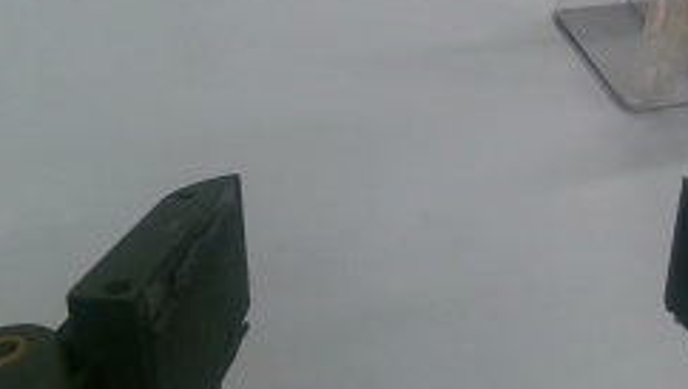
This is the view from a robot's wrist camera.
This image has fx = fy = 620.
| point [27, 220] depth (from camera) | 15.7 cm |
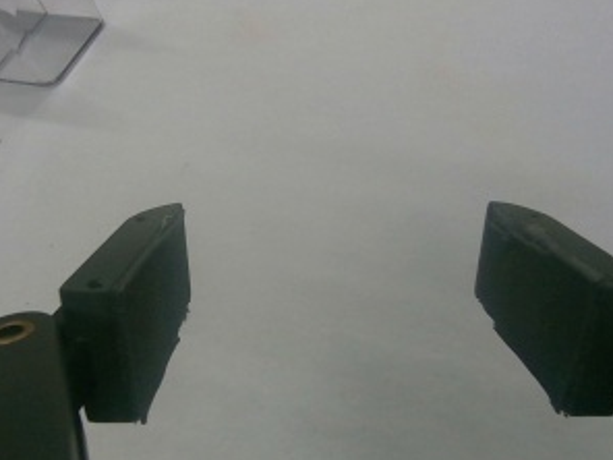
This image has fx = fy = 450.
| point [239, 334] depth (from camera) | 15.4 cm |
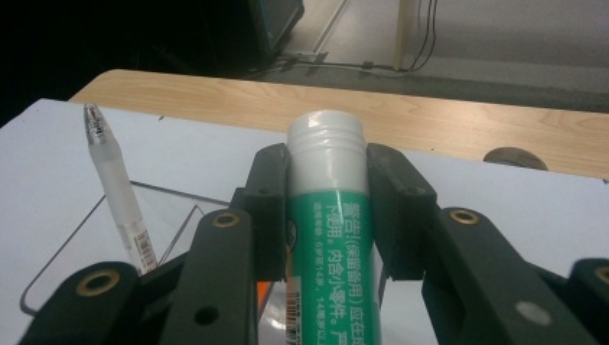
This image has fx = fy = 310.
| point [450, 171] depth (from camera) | 25.1 cm |
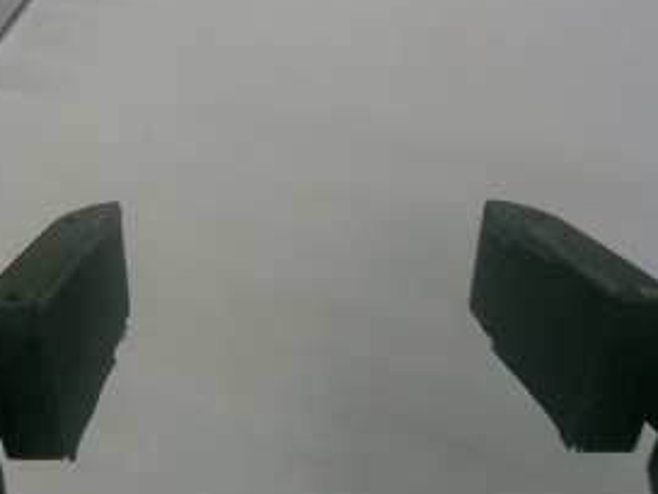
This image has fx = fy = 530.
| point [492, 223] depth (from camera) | 9.7 cm |
